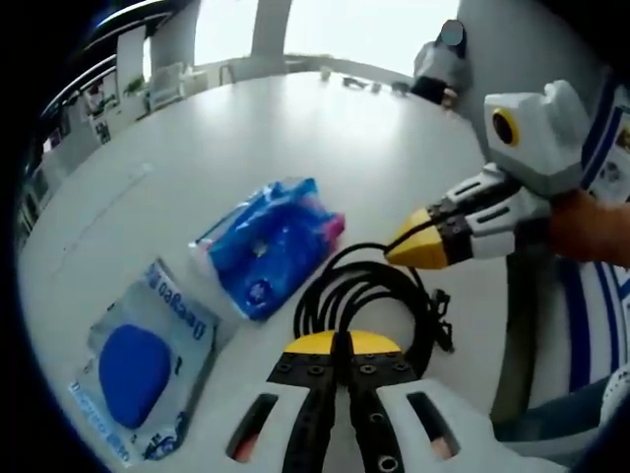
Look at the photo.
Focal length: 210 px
Input: The spot at pixel [256, 309] is how far from the camera? A rough figure will do. Use a full sentence.
Output: Measured from the camera, the spot at pixel [256, 309] is 142 mm away.
Input: How far from the camera would you say the spot at pixel [307, 237] is? A rough figure will do. Use a full sentence.
Output: The camera is separated from the spot at pixel [307, 237] by 187 mm.
Input: What's the length of the vector from the spot at pixel [331, 218] to the spot at pixel [307, 237]? A rough figure will do. Use a full sentence.
Output: As the crow flies, the spot at pixel [331, 218] to the spot at pixel [307, 237] is 34 mm.
Input: Which lies at a shorter distance from the camera: the spot at pixel [331, 218] or the spot at pixel [287, 134]? Use a full sentence.
Output: Of the two, the spot at pixel [331, 218] and the spot at pixel [287, 134], the one nearest the camera is the spot at pixel [331, 218].
Input: In this image, is the spot at pixel [233, 92] over 1300 mm away from the camera? Answer yes or no.
Output: no
Input: I'd like to know which is nearer the camera: the spot at pixel [159, 237] or the spot at pixel [237, 181]. Use a full sentence.
Output: Between the spot at pixel [159, 237] and the spot at pixel [237, 181], the one that comes first in depth is the spot at pixel [159, 237].
